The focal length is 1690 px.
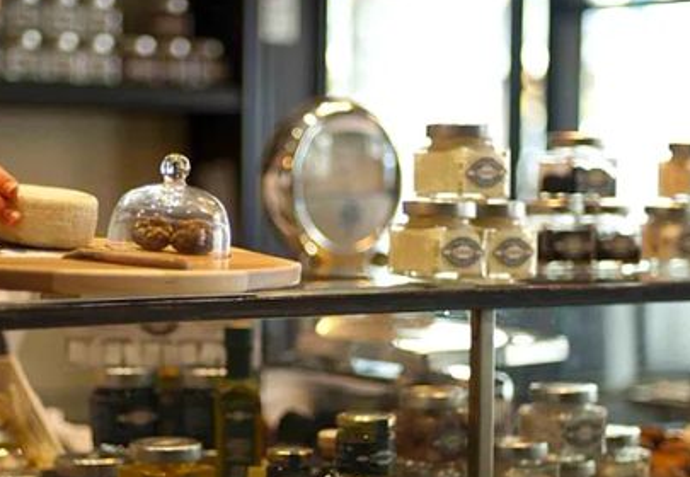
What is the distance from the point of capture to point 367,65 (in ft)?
18.1

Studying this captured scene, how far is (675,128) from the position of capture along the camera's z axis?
5.36 m

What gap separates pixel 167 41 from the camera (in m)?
4.80

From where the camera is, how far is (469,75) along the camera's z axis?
5706mm

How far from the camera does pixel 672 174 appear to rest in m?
2.32

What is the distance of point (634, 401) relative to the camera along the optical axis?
238 centimetres

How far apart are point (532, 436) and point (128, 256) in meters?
0.66

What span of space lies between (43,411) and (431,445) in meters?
0.54

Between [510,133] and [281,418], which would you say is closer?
[281,418]

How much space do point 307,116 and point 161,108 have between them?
272 centimetres

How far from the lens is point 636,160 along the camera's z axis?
17.8 ft

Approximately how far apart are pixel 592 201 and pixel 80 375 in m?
0.69

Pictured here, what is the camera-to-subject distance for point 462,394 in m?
1.96

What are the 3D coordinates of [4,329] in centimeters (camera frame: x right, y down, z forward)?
(-30, 8, 146)

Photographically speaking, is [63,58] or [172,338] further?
[63,58]

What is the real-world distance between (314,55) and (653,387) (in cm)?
305

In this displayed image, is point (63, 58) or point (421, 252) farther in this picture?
point (63, 58)

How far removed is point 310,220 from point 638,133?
3.57 meters

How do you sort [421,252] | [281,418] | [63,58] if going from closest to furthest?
1. [421,252]
2. [281,418]
3. [63,58]

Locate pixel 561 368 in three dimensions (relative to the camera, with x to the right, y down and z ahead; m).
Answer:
(0.28, 0.17, 2.16)

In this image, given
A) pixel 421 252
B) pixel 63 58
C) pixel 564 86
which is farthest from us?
pixel 564 86

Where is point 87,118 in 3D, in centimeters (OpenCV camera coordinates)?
(-77, -36, 506)

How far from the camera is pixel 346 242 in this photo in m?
2.03
